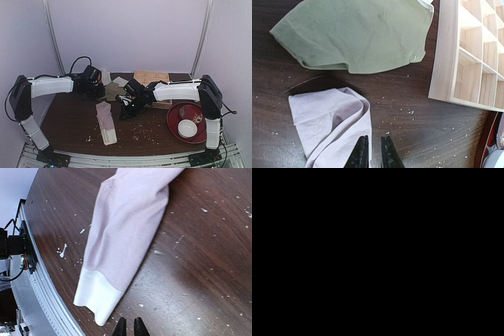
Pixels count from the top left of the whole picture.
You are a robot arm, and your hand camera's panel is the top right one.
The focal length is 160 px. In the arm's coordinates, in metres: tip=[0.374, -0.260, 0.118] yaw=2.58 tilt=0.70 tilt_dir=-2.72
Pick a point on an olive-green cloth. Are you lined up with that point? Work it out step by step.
Olive-green cloth: at (360, 25)
Spot straight below the gripper: (342, 114)
Offset right in the picture ≈ 0.024 m
Offset up in the picture ≈ 0.116 m
Picture right, in the arm's axes = (cos(yaw), sin(yaw)) = (cos(2.58), sin(2.58)) = (-0.846, 0.533)
Picture up, in the arm's axes = (-sin(yaw), cos(yaw)) = (-0.533, -0.846)
Move = offset right · picture right + offset up · picture up = 0.024 · (-0.846, 0.533) + 0.116 · (-0.533, -0.846) = (-0.082, -0.085) m
Target = tip + move = (0.374, -0.260) + (-0.082, -0.085) = (0.292, -0.345) m
Distance to move = √((-0.082)² + (-0.085)²) = 0.118 m
Lined up (within 0.02 m)? 0.118 ≥ 0.02, so no
